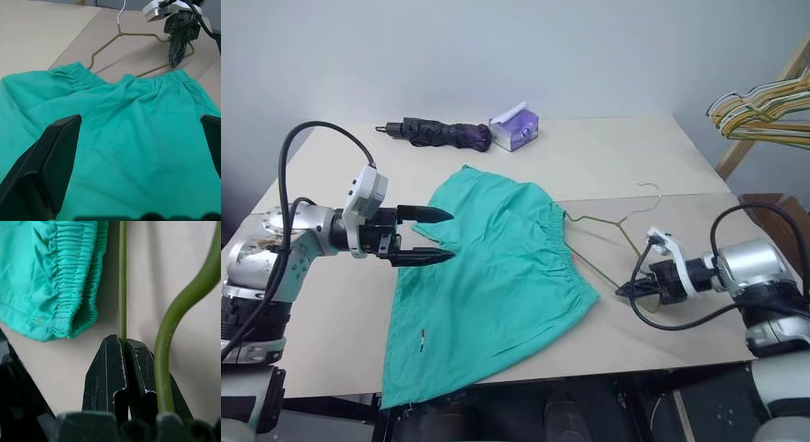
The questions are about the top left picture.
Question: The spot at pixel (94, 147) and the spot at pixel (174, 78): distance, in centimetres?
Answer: 19.1 cm

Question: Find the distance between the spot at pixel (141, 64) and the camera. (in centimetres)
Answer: 41.1 cm

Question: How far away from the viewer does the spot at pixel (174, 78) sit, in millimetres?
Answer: 324 mm

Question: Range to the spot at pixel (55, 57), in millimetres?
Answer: 443 mm

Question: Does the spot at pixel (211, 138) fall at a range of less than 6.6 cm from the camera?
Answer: no

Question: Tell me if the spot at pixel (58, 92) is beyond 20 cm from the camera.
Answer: yes

